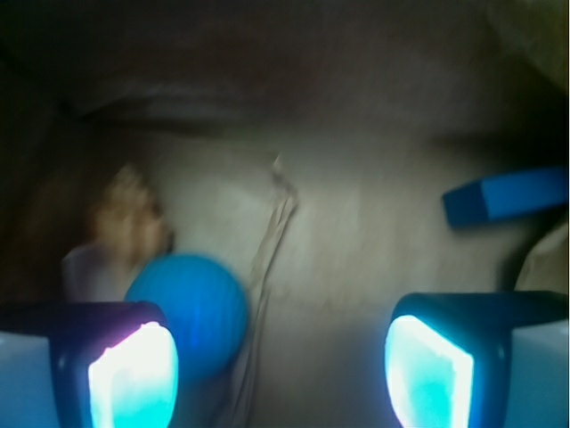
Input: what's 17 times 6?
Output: 17 times 6 is 102.
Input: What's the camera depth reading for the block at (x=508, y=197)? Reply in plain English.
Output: The range from the camera to the block at (x=508, y=197) is 10.8 cm.
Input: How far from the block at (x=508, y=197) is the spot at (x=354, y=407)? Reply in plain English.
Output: The distance from the spot at (x=354, y=407) to the block at (x=508, y=197) is 10.3 cm.
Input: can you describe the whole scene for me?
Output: it's a dim, blurry view looking down at a brownish surface with a few things scattered on it. a round blue object and a lumpy tan one are on the left, and a blue block is over on the right. two gripper fingers with bright cyan glowing tips stick in from the bottom.
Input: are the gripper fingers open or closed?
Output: open, spread apart
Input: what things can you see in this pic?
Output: there's a blue ball, a blue block, a blurry tan object and two glowing gripper fingers on a brownish surface.
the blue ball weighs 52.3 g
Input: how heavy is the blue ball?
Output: the blue ball weighs 52.3 g.
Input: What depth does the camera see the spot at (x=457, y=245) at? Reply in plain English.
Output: The spot at (x=457, y=245) has a depth from the camera of 12.3 cm.
